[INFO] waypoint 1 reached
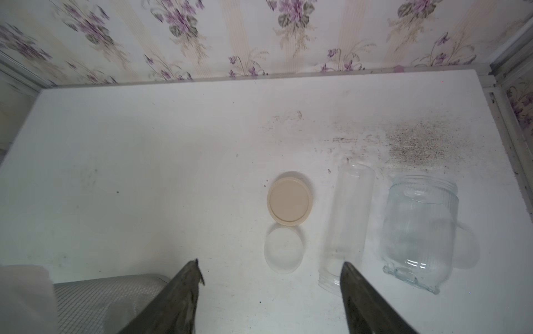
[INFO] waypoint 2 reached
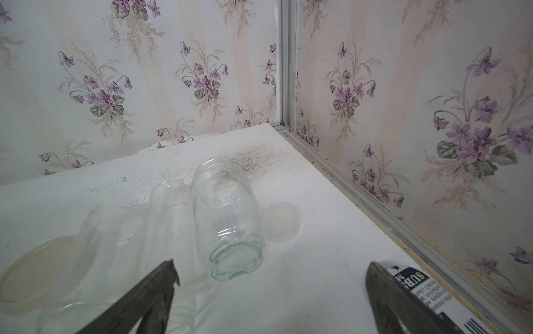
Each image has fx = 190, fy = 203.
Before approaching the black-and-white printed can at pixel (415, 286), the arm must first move 130mm to the right and 76mm down.
